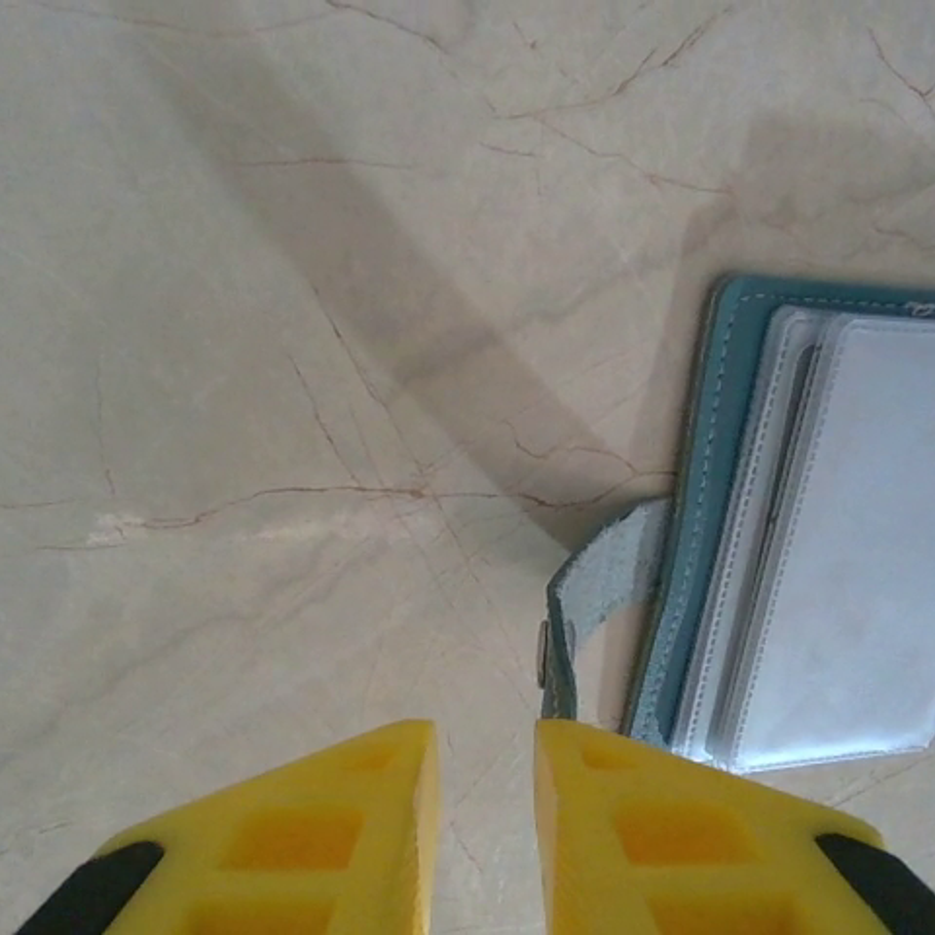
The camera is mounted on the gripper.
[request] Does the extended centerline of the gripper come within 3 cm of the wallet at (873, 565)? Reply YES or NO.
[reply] NO
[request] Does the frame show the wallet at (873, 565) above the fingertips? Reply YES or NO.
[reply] YES
